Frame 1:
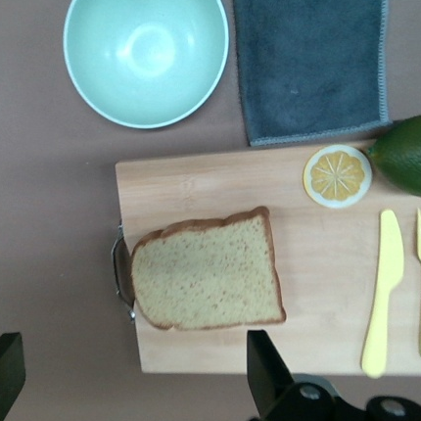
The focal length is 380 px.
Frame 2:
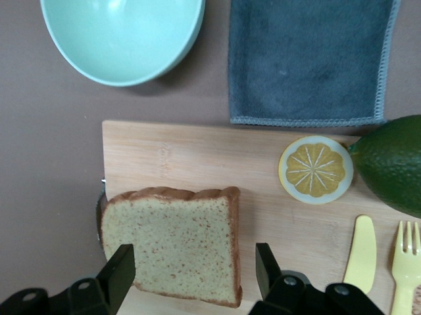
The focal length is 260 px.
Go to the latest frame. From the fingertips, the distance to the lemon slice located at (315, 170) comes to 5 in.
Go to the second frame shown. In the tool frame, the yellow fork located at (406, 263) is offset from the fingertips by 7 in to the right, 1 in down and 1 in forward.
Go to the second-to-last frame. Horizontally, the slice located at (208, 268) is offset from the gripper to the right.
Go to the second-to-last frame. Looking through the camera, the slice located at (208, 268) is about 14 in away.
